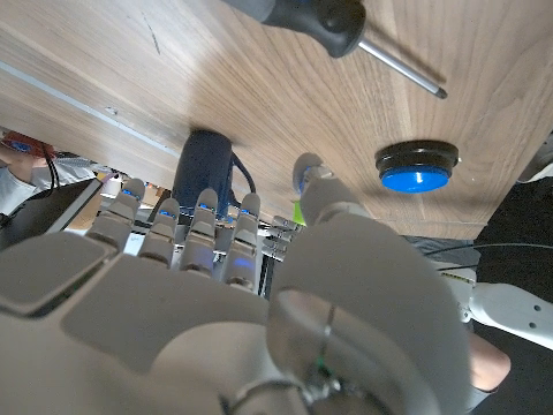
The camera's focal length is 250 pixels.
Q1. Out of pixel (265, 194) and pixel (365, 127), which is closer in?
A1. pixel (365, 127)

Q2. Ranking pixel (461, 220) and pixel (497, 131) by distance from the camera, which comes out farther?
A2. pixel (461, 220)

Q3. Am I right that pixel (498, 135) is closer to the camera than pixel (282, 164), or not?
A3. yes

